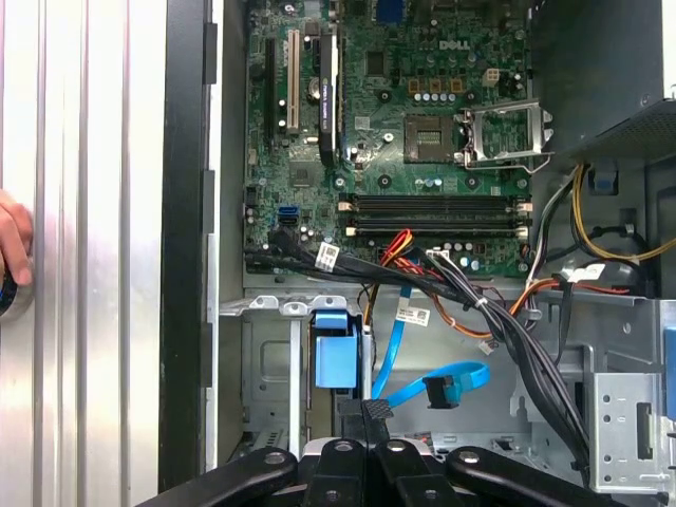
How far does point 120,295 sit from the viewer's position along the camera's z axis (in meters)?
0.381

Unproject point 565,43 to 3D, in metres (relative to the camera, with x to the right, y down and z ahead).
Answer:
(0.177, -0.165, 0.318)

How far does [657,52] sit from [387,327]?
0.261 m

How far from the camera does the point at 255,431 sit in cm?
36.8

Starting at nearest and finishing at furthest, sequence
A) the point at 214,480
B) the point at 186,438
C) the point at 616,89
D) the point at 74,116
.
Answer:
the point at 214,480
the point at 186,438
the point at 616,89
the point at 74,116

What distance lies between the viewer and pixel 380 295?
37.1 centimetres

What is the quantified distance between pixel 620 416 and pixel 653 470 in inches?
1.22

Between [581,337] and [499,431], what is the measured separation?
136mm

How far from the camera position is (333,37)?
296 mm

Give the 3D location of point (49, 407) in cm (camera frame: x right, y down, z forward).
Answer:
(-26.1, 13.6, 37.8)

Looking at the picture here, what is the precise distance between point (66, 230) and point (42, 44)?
17.7 cm

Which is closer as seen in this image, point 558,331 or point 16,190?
point 558,331

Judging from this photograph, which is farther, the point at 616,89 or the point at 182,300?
the point at 616,89

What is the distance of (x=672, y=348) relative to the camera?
20.6 cm

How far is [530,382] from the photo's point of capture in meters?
0.254

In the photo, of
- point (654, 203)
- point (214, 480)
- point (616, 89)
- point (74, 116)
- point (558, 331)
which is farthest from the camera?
point (74, 116)

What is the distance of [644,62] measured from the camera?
23.5 cm

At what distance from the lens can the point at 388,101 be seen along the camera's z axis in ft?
1.196

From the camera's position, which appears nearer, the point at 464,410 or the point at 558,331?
the point at 558,331

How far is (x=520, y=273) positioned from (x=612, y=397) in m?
0.159

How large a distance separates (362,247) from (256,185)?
106mm

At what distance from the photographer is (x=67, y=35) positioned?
0.388 metres

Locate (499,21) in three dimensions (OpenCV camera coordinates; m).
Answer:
(0.144, -0.209, 0.366)
